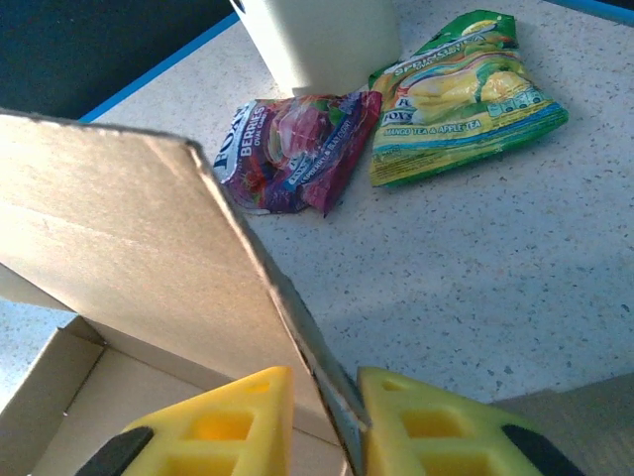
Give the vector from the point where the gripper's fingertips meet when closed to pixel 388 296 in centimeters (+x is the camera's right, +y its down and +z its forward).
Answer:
(4.5, 0.1, 16.5)

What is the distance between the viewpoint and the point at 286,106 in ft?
1.109

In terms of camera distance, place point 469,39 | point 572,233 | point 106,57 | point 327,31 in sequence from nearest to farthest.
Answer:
point 572,233 → point 469,39 → point 327,31 → point 106,57

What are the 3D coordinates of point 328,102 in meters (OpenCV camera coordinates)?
(0.008, -0.118, 0.329)

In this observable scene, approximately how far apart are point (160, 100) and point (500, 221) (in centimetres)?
48.1

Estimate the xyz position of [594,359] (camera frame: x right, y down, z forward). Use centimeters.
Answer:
(14.2, 6.0, 19.7)

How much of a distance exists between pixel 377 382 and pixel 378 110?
300mm

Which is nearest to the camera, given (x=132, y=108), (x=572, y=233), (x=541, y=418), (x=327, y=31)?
(x=541, y=418)

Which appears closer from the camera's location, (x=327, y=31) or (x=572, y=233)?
(x=572, y=233)

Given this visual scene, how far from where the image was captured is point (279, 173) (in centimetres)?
32.8

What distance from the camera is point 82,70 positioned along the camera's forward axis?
0.599m

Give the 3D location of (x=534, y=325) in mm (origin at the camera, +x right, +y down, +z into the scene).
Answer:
(121, 47, 216)

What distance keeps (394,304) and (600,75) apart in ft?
0.774

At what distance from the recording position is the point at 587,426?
175mm

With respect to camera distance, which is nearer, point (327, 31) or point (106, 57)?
point (327, 31)

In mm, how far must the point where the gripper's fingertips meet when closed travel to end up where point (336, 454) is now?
152

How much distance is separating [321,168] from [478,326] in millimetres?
159

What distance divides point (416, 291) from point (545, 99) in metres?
0.151

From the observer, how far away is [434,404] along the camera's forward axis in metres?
0.071

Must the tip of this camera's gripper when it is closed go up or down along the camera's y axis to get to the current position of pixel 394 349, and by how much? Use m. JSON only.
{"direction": "down", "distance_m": 0.031}

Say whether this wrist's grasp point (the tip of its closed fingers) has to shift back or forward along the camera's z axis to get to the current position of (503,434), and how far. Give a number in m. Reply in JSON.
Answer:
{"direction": "back", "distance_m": 0.033}

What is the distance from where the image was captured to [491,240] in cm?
25.2

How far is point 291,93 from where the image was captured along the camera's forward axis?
389mm

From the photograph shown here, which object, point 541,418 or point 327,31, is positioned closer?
point 541,418

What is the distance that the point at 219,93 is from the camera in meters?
0.489

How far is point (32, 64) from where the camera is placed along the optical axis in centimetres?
56.8

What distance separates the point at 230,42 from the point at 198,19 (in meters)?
0.113
